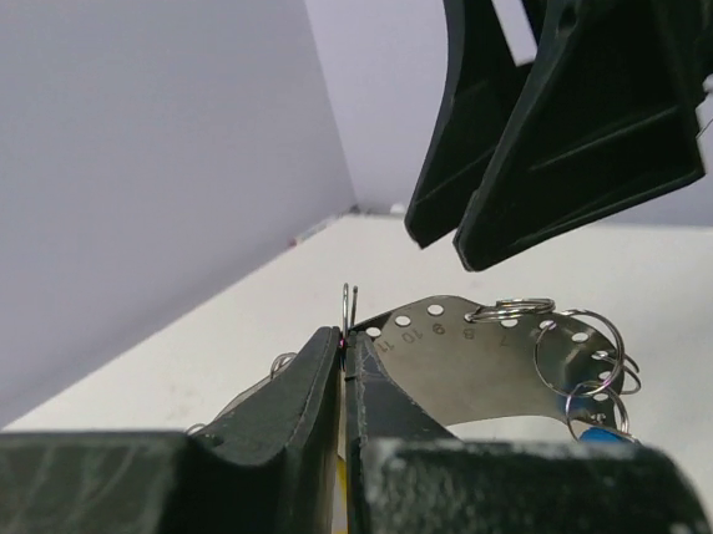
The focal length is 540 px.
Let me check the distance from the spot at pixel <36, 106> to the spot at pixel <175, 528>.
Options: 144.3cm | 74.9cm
74.9cm
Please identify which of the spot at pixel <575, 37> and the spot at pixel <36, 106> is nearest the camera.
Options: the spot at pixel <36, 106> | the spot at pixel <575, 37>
the spot at pixel <575, 37>
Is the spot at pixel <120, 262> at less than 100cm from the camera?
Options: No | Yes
Yes
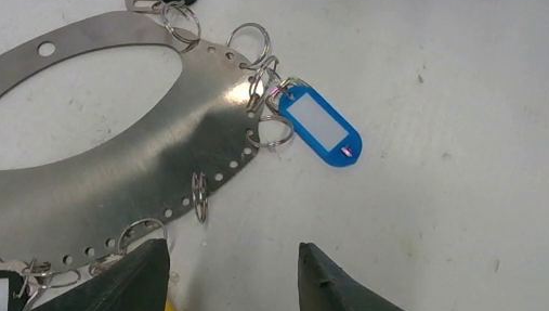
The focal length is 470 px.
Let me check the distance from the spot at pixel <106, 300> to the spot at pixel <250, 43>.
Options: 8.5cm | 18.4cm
18.4cm
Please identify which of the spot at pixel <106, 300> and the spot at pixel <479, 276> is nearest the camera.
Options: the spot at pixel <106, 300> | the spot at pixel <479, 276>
the spot at pixel <106, 300>
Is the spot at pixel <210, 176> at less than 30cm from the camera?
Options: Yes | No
Yes
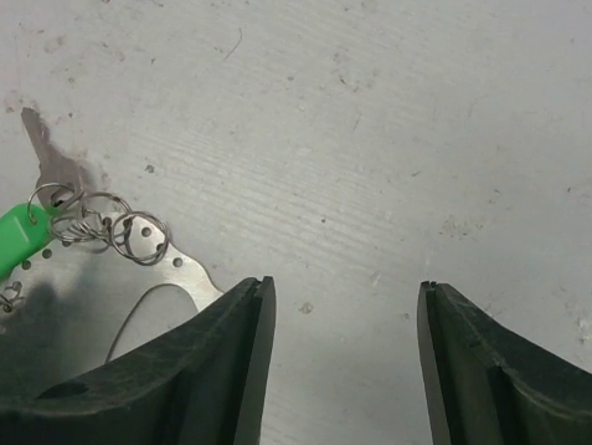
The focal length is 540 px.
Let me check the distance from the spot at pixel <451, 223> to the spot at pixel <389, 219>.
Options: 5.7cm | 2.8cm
2.8cm
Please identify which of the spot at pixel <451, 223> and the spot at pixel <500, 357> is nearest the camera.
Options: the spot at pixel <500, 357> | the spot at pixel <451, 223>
the spot at pixel <500, 357>
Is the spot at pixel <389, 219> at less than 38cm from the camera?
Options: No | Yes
Yes
